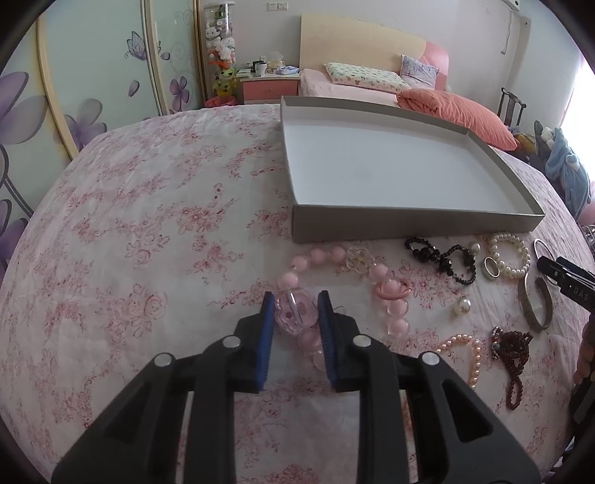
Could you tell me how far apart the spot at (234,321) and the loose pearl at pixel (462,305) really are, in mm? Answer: 148 mm.
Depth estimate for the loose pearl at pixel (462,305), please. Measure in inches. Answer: 4.8 in.
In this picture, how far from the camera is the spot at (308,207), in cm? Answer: 12.7 cm.
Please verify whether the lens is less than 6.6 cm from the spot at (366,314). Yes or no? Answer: No.
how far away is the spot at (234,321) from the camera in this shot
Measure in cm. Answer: 12.1 cm.
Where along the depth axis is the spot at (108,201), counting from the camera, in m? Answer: 0.177 m.
